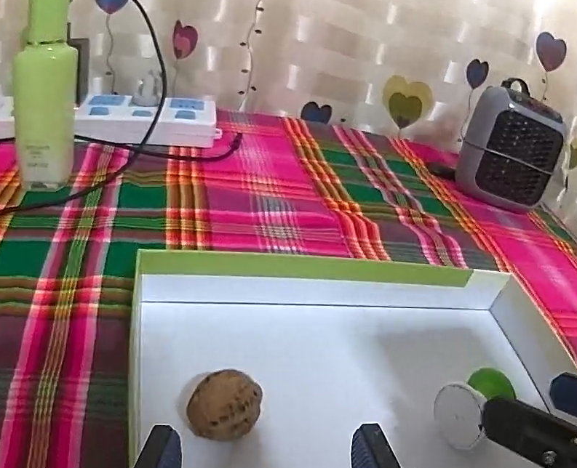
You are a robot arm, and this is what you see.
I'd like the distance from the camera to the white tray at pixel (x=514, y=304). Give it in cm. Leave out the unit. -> 27.3
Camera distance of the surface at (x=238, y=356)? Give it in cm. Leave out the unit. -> 21.2
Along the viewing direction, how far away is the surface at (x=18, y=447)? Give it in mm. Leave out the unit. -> 145
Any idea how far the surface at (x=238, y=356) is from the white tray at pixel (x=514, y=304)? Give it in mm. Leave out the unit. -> 188
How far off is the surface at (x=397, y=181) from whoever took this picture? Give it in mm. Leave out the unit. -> 454
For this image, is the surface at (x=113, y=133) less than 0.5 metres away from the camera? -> yep
